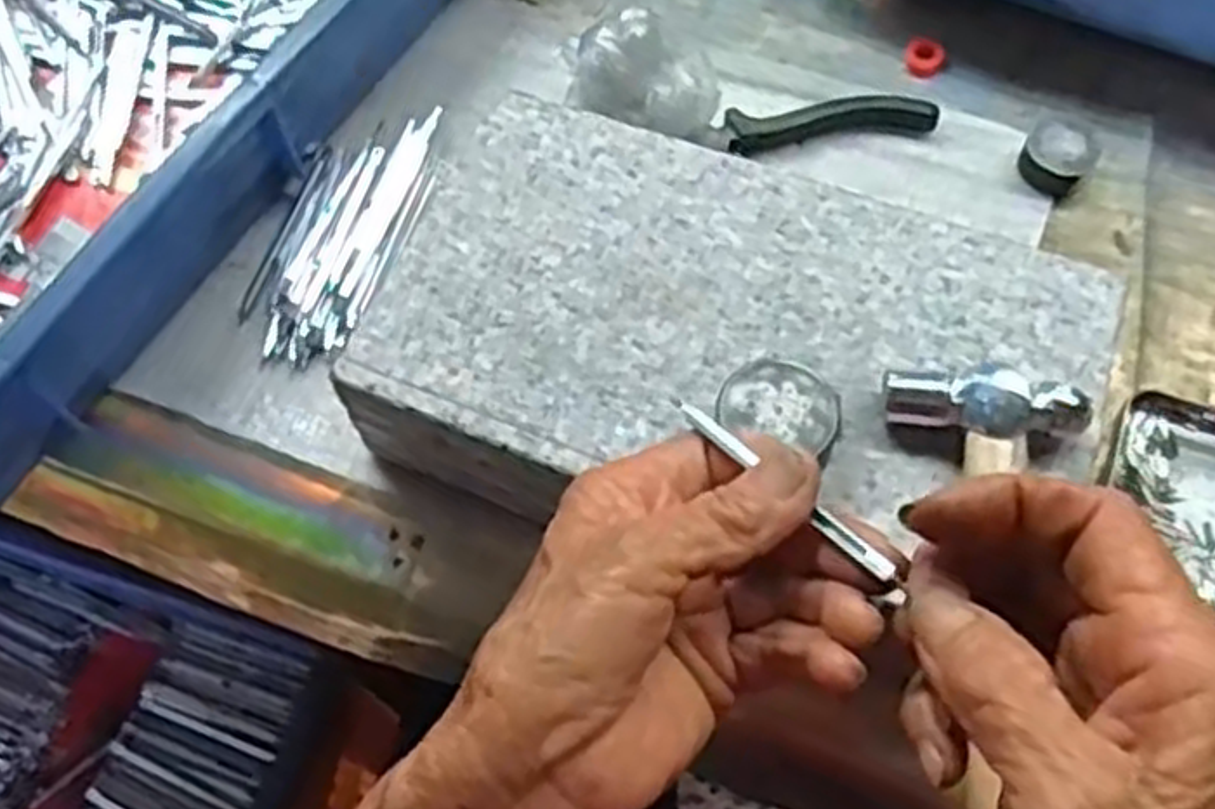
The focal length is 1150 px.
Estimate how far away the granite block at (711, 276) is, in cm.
42.5
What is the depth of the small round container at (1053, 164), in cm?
50.0
